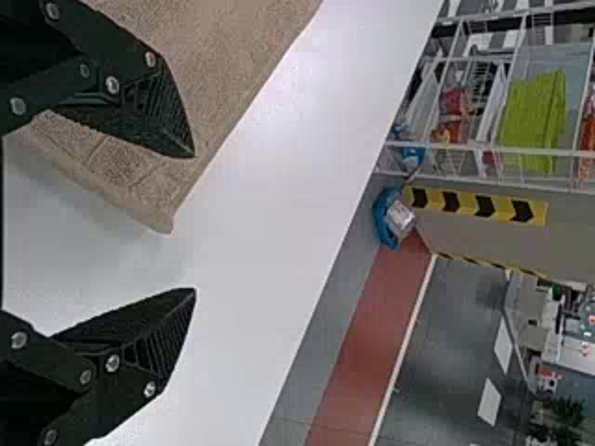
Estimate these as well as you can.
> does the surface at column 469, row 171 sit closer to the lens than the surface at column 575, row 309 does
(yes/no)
Yes
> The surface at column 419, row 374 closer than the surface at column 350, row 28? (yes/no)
No
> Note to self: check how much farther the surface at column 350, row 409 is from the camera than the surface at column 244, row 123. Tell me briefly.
2.11 metres behind.
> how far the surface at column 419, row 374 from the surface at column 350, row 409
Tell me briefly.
Approximately 1.13 metres.
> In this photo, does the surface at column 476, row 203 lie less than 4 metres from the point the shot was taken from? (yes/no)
Yes
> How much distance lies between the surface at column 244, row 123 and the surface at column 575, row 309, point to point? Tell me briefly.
About 11.08 metres.
